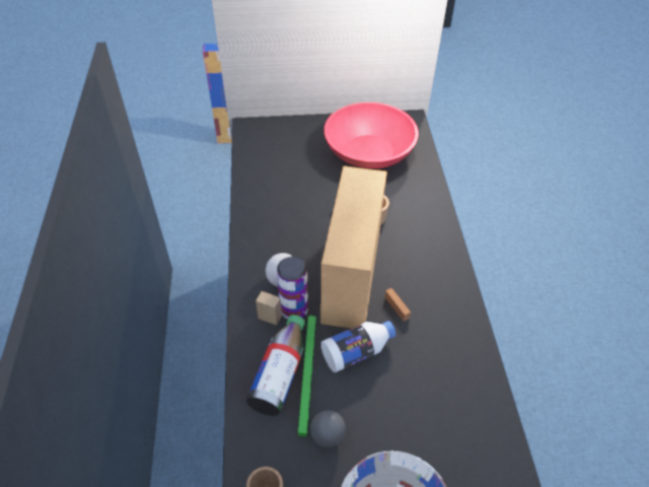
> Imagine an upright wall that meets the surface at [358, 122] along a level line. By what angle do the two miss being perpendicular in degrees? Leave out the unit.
45
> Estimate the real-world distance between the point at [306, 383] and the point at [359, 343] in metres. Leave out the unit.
0.114
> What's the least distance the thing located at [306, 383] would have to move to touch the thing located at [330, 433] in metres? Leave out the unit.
0.010
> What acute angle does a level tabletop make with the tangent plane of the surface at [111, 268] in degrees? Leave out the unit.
90
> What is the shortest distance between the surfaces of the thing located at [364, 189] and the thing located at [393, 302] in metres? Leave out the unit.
0.030
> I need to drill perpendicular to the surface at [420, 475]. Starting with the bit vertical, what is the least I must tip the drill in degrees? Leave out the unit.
72
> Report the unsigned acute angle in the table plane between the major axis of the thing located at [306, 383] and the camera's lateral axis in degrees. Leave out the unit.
87
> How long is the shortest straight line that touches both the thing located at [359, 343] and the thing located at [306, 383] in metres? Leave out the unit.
0.016
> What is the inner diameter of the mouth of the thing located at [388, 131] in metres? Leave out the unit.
0.208
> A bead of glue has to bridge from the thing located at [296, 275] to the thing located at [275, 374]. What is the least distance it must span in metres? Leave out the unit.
0.014
